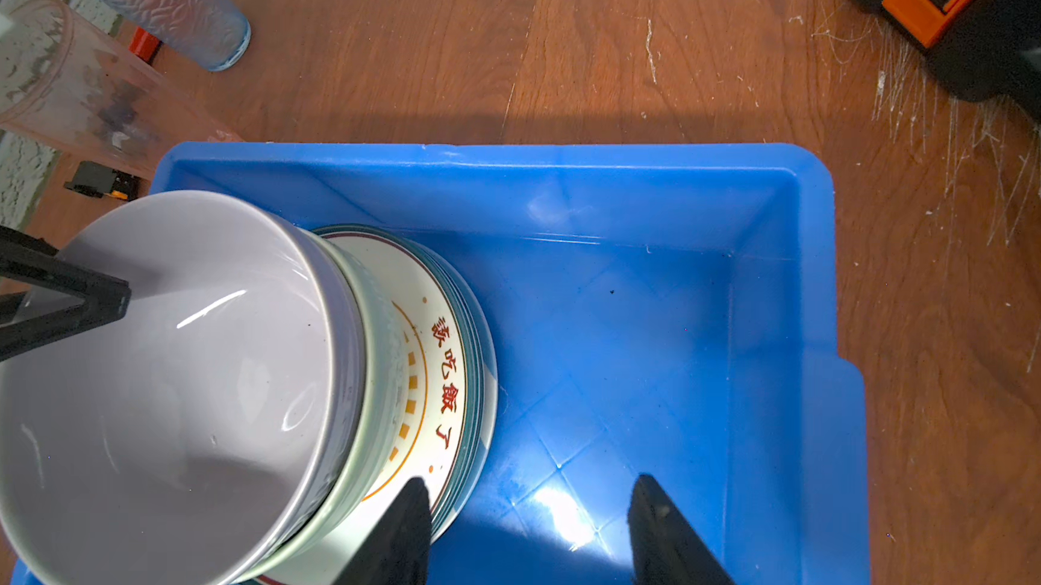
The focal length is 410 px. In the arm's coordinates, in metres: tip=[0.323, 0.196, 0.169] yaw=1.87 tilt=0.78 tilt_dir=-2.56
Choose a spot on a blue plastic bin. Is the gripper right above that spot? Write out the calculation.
Blue plastic bin: at (646, 263)
Going straight down, the gripper lands at: (592, 431)
Gap right in the picture ≈ 0.038 m
Gap up in the picture ≈ 0.094 m
Picture right, in the arm's axes = (cos(yaw), sin(yaw)) = (cos(1.87), sin(1.87)) = (-0.295, 0.956)
Picture up, in the arm's axes = (-sin(yaw), cos(yaw)) = (-0.956, -0.295)
Move = gap right × picture right + gap up × picture up = 0.038 × (-0.295, 0.956) + 0.094 × (-0.956, -0.295) = (-0.101, 0.009) m
Target = tip + move = (0.323, 0.196) + (-0.101, 0.009) = (0.222, 0.205) m
Length of the move = √((-0.101)² + 0.009²) = 0.101 m
Lined up (within 0.02 m)? 0.101 ≥ 0.02, so no
